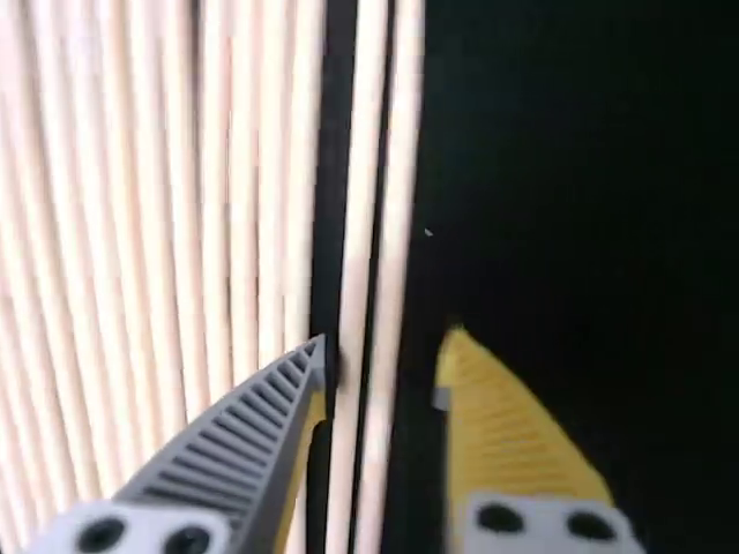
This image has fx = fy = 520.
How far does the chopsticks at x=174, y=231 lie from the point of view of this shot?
It's about 0.142 meters away.
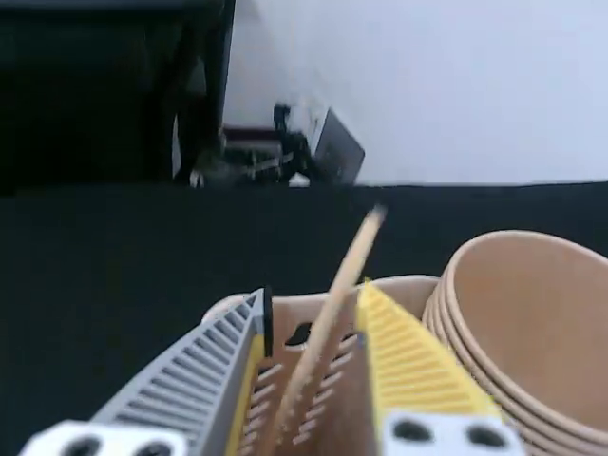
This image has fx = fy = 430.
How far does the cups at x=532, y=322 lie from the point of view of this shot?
It's about 0.181 meters away.
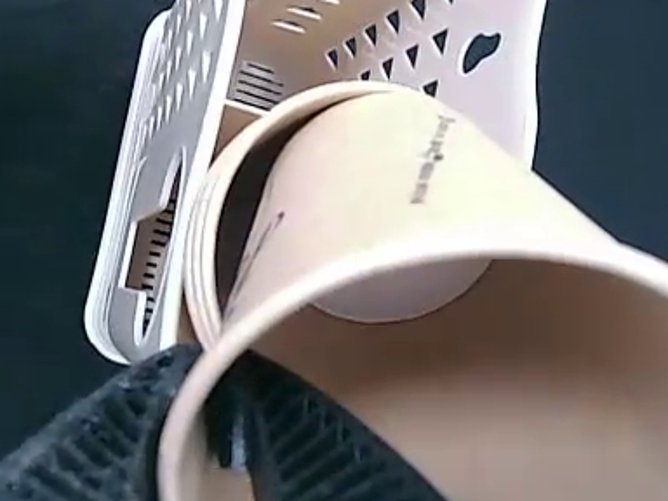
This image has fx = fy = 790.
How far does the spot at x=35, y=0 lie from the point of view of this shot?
It's about 0.297 meters away.
